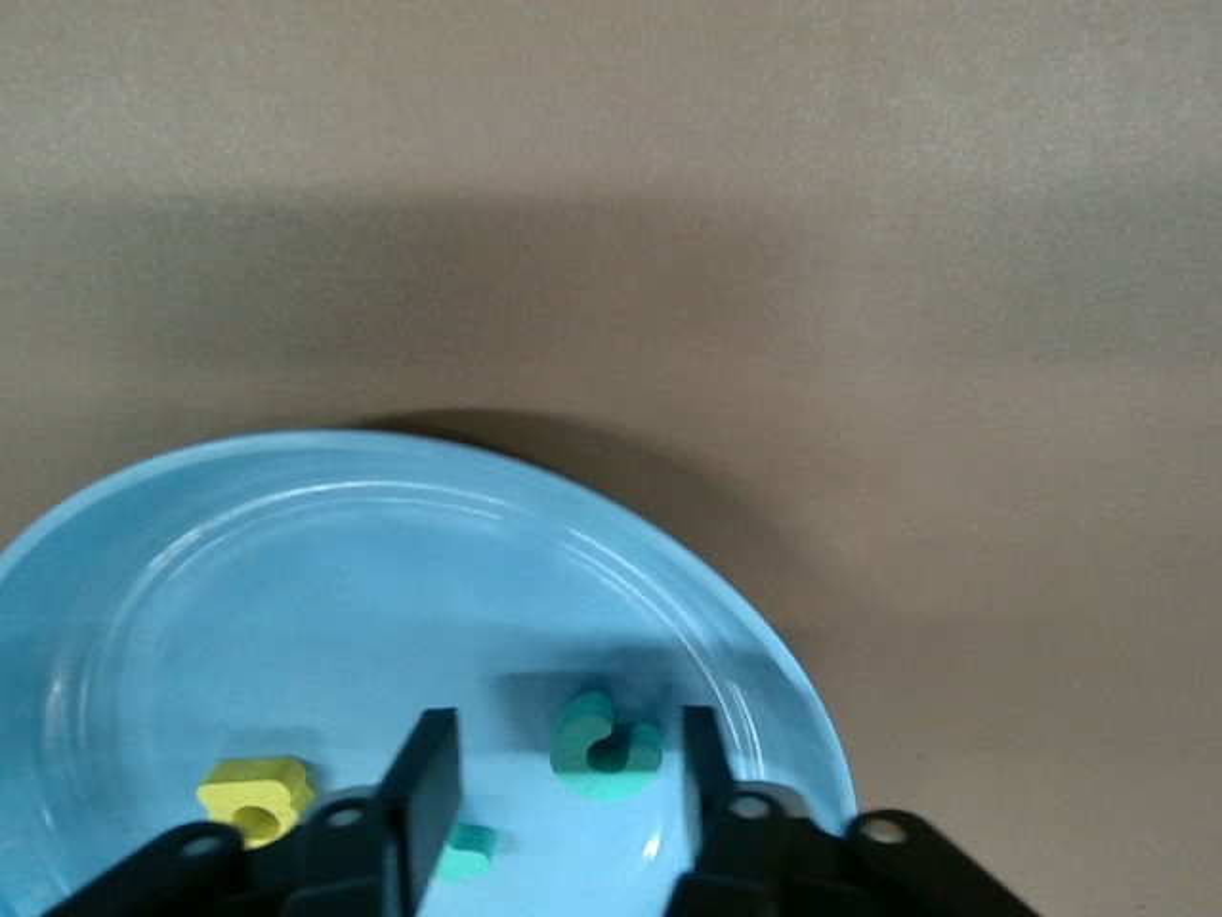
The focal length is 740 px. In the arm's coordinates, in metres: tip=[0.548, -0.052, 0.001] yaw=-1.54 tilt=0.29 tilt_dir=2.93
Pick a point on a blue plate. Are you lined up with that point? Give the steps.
Blue plate: pixel (277, 593)
Going straight down, the gripper lands at: (570, 746)
Error right in the picture ≈ -0.063 m
Error up in the picture ≈ 0.035 m
Picture right, in the arm's axes = (cos(yaw), sin(yaw)) = (cos(-1.54), sin(-1.54)) = (0.031, -1.000)
Picture up, in the arm's axes = (-sin(yaw), cos(yaw)) = (1.000, 0.031)
Move = error right × picture right + error up × picture up = -0.063 × (0.031, -1.000) + 0.035 × (1.000, 0.031) = (0.033, 0.064) m
Goal = tip + move = (0.548, -0.052) + (0.033, 0.064) = (0.581, 0.012) m
Length of the move = √(0.033² + 0.064²) = 0.072 m
Lined up (within 0.02 m)? 0.072 ≥ 0.02, so no
